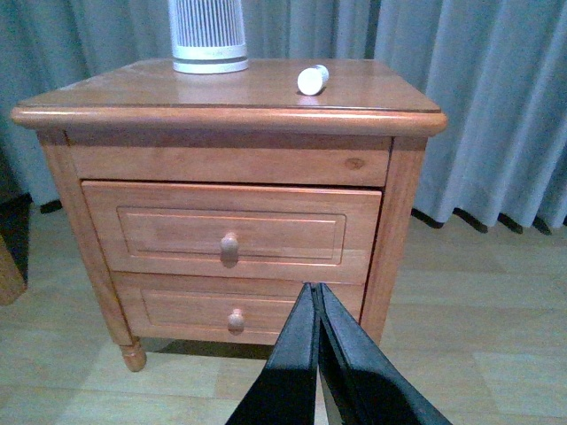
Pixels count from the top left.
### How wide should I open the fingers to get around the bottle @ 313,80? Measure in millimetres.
31

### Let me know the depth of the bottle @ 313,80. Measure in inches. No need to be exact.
16

